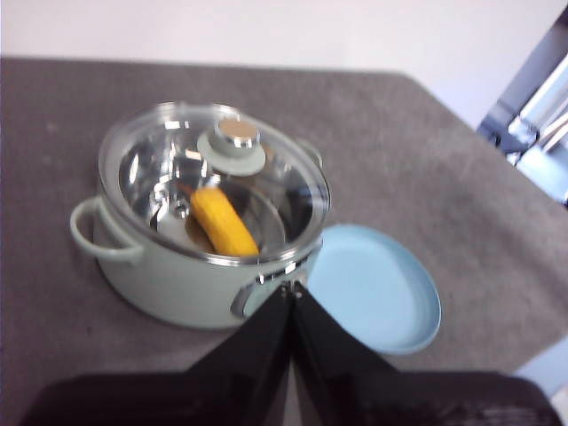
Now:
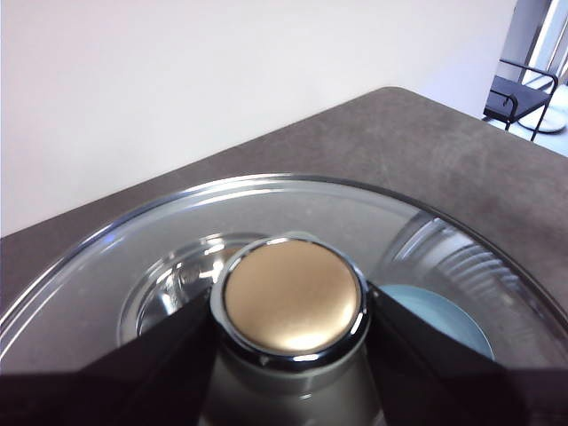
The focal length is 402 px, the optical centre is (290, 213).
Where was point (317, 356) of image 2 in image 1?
moved
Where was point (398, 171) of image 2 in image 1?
[392, 144]
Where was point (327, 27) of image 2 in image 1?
out of view
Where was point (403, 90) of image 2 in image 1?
[416, 80]
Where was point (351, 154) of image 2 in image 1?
[354, 115]
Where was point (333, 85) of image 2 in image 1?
[356, 47]
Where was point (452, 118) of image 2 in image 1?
[451, 119]
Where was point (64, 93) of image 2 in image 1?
out of view
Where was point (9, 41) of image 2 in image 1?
out of view
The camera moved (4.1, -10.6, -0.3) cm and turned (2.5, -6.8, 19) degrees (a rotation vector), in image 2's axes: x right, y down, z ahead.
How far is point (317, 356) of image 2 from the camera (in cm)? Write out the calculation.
In image 1: it moved, so can't triangulate
Depth by eye ≈ 8.7 cm
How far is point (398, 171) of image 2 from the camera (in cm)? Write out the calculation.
In image 1: (392, 144)
Lens distortion: small
Without the rotation = (392, 144) rotated by (-2.5, 6.8, -19) degrees = (416, 122)
Disparity in y = 122 - 171 = -49 px
Pixels from centre = 122 - 213 = -91 px
Depth = (focal length × move down - pixels from centre × move ahead) / disparity = (402 × (-10.6) - (-91) × (-0.3)) / (-49) = (-4261.2 - 27.3) / (-49) = -4288.5 / (-49) = 87.5 cm
